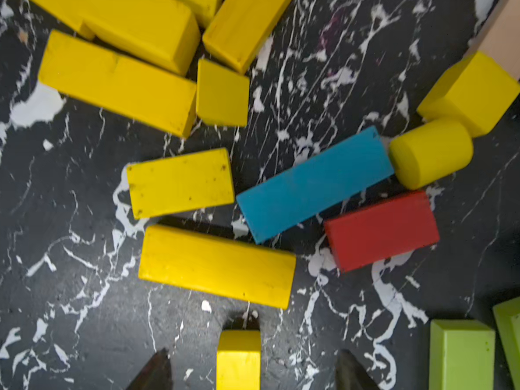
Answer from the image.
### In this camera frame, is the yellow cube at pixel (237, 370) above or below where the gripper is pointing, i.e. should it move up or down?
down

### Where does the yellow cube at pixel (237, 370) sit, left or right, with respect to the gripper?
left

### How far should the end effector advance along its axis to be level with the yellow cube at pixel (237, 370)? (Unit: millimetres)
44

